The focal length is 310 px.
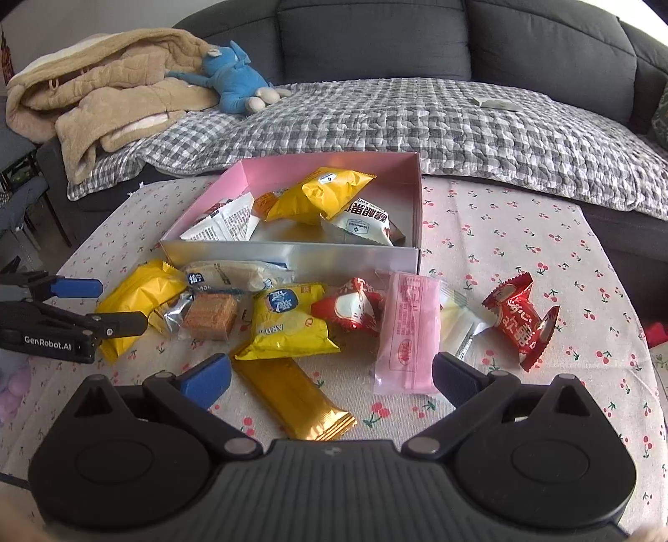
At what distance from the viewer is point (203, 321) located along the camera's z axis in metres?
0.233

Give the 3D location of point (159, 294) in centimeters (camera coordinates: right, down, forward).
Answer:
(-16.8, 1.1, 27.0)

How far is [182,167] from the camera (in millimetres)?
521

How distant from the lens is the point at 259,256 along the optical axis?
267 mm

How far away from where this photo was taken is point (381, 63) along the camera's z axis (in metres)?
0.706

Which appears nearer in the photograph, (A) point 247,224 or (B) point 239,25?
(A) point 247,224

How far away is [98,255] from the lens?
38.8 centimetres

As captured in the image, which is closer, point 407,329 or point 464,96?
point 407,329

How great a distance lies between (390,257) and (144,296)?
229 millimetres

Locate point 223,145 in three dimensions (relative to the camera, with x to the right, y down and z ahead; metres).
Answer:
(-0.195, -0.251, 0.501)

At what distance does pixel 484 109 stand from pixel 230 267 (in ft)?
1.531

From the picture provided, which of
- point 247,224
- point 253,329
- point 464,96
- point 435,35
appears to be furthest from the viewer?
point 435,35

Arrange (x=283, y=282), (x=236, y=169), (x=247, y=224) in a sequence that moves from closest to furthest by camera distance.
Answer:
(x=283, y=282) → (x=247, y=224) → (x=236, y=169)

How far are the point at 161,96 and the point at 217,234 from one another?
0.698 m

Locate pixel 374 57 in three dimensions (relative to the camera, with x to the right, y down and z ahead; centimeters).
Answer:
(12.1, -63.5, 70.0)

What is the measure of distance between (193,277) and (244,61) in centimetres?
78.2

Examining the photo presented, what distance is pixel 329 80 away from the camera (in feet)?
2.527

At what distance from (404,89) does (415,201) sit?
0.470m

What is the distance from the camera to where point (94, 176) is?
2.070 ft

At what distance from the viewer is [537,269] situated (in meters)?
0.258

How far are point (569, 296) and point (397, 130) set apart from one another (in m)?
0.320

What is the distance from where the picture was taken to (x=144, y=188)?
1.754 ft
